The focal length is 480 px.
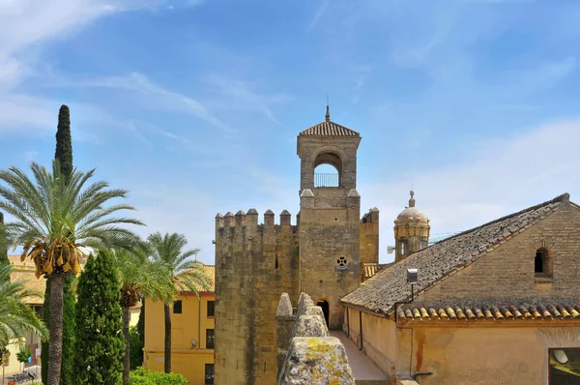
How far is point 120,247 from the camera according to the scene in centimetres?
1644

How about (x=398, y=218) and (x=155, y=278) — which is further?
(x=398, y=218)

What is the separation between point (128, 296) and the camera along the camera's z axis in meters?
20.0

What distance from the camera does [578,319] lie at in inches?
357

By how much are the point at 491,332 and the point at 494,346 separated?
0.28 meters

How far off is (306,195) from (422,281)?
9264mm

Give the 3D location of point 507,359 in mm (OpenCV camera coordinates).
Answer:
(4078, 3133, 9047)

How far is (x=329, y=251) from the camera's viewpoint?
18766 millimetres

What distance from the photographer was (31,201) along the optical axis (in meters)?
14.5

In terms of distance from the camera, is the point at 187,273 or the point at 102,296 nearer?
the point at 102,296

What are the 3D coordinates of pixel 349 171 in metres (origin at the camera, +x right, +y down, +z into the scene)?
(2.53, -0.88, 20.45)

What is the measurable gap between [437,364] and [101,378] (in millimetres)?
12030

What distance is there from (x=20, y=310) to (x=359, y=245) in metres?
12.4

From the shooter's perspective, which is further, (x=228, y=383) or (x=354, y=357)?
(x=228, y=383)

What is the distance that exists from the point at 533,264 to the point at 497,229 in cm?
165

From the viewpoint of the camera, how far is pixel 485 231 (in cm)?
1202

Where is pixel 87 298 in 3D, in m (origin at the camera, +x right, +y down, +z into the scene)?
(-6.80, 3.55, 16.16)

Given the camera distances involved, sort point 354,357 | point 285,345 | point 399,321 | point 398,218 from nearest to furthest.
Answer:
point 399,321 < point 285,345 < point 354,357 < point 398,218

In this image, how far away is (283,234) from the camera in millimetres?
19859

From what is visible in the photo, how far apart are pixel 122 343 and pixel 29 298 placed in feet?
72.0

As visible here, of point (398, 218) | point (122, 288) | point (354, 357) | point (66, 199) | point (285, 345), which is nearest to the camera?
point (285, 345)

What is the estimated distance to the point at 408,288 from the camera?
1014 cm

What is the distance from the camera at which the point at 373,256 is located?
21.2 m
